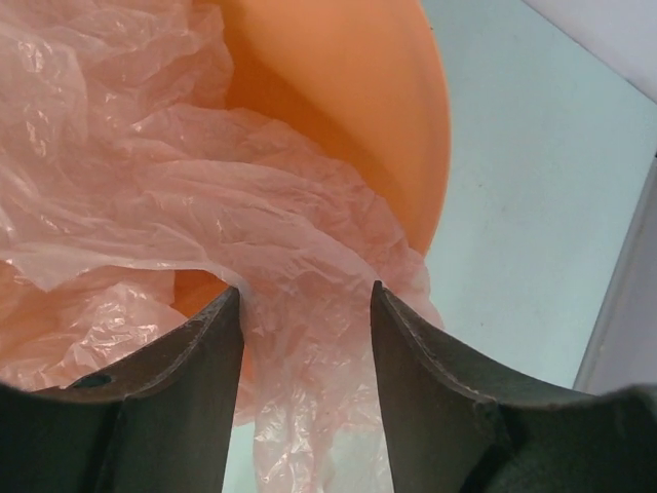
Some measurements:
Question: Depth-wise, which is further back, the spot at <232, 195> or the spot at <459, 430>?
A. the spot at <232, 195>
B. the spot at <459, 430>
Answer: A

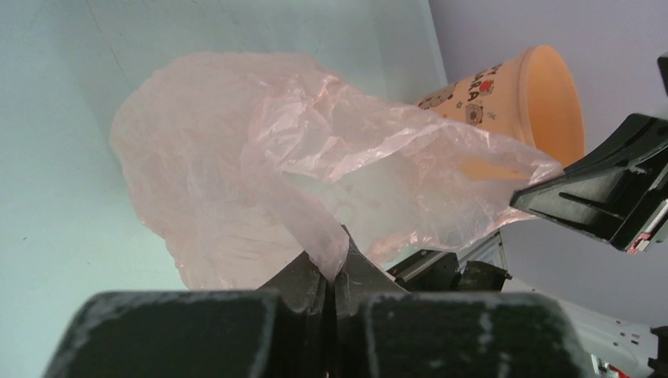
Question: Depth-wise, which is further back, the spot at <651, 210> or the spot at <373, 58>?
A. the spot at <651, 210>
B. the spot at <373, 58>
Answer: B

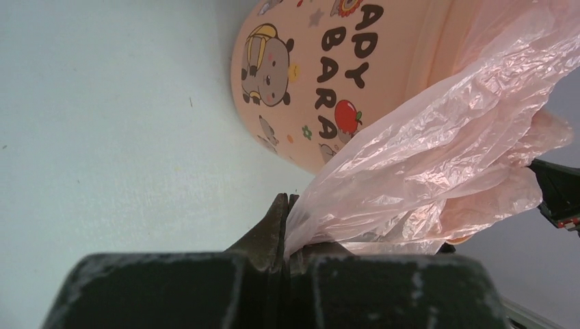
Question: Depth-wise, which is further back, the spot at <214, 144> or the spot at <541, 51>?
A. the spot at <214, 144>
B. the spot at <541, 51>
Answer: A

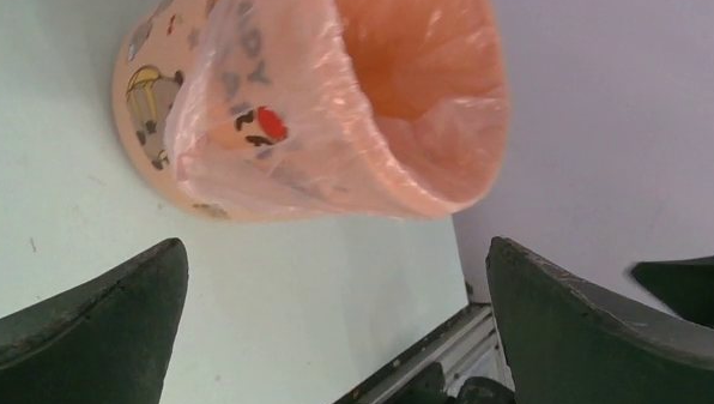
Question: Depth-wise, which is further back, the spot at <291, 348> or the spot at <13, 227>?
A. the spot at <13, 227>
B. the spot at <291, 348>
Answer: B

